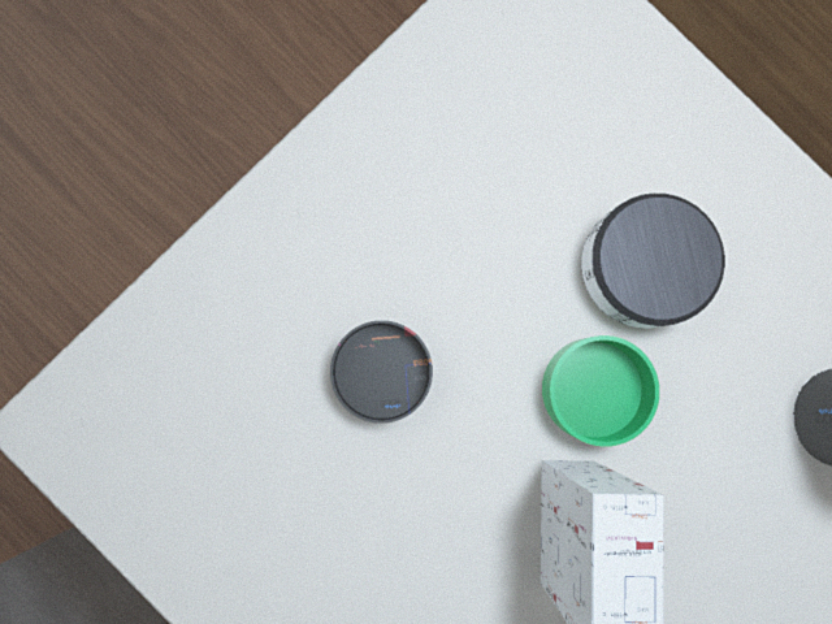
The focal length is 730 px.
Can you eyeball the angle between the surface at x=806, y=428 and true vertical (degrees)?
0

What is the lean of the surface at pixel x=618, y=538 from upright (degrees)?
90

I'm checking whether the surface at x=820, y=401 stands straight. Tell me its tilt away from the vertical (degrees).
0

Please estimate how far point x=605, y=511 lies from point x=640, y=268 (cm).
17

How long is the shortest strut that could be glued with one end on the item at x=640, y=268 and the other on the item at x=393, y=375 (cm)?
11

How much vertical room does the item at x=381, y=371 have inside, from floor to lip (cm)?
2

